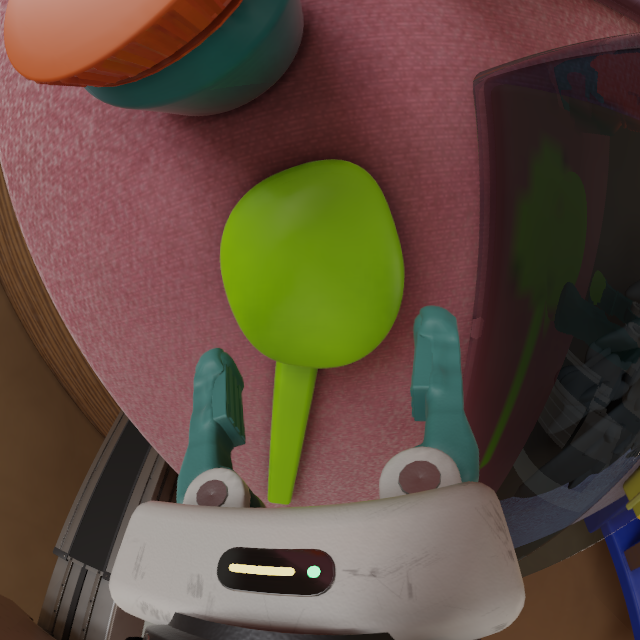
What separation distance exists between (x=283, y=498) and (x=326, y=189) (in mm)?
295

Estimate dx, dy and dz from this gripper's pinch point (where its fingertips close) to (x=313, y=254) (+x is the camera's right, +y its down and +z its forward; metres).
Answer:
(-0.004, -0.037, -0.006)

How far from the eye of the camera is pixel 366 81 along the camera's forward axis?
10.6 cm

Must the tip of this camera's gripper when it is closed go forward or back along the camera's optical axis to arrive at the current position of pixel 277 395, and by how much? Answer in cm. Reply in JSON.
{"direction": "forward", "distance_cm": 7.1}

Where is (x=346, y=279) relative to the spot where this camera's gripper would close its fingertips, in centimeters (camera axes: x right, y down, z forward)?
(1.0, -2.8, 0.0)

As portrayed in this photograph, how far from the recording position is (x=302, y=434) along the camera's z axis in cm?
21.7

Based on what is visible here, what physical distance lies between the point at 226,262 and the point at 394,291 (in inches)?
2.91

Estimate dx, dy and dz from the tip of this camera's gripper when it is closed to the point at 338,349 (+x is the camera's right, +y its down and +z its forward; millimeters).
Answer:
(8, 2, 21)

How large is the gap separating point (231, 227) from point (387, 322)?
0.080 metres

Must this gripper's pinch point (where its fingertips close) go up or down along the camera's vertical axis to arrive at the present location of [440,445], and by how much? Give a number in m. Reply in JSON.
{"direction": "down", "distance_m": 0.018}

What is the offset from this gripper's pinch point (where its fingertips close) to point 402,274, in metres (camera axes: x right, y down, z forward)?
(0.034, -0.031, 0.003)

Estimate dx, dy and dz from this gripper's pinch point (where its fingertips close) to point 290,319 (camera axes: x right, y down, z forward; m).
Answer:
(-0.014, -0.012, 0.011)

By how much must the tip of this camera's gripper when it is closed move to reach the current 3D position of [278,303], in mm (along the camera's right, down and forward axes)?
(-19, -19, 6)

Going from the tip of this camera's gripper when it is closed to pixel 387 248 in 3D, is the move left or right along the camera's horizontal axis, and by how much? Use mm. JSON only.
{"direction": "right", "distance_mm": 26}

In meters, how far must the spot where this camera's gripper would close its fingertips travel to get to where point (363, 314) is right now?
0.024

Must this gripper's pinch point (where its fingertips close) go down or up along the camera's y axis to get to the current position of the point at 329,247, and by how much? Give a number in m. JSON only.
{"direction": "up", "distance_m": 0.040}

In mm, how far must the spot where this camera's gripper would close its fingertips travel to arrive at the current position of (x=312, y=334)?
17

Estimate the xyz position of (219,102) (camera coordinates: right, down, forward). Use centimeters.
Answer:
(-3.8, -8.2, 9.0)

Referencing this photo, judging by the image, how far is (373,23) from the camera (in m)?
0.090

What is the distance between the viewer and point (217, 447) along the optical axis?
0.271ft
